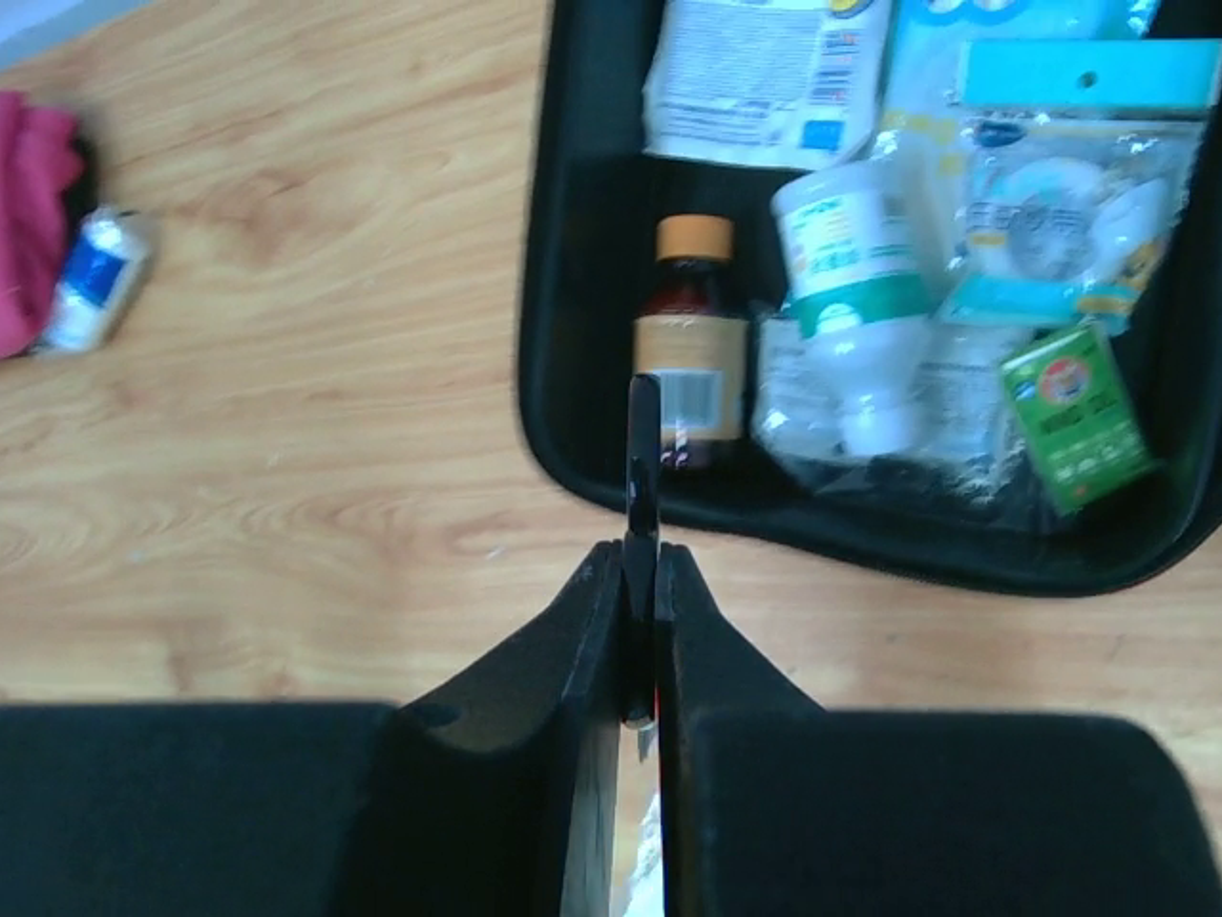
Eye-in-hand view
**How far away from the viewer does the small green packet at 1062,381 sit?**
Around 26.6 cm.

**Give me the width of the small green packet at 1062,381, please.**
I'd put it at 3.5 cm.

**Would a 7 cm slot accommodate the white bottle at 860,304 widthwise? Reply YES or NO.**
YES

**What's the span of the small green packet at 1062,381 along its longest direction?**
5.7 cm, roughly.

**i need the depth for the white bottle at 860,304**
I'd estimate 27.4 cm.

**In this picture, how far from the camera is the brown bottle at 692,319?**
Roughly 31.1 cm.

